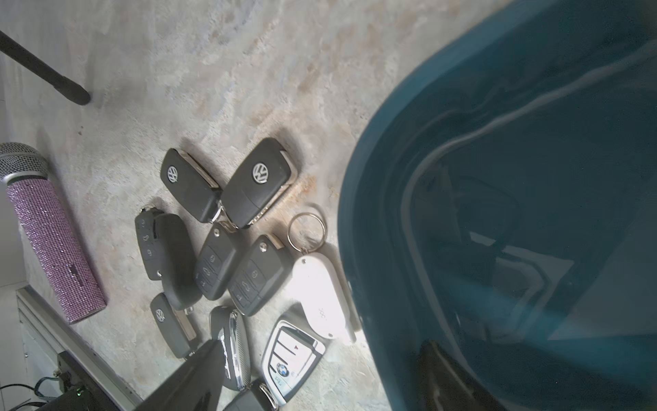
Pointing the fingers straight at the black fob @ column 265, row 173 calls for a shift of 0.037 m to the left and 0.042 m up.
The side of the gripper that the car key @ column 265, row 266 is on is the left.
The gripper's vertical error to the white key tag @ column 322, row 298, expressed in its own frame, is 0.030 m down.
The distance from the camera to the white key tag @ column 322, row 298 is 0.156 m.
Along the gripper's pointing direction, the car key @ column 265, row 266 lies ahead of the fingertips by 0.071 m.
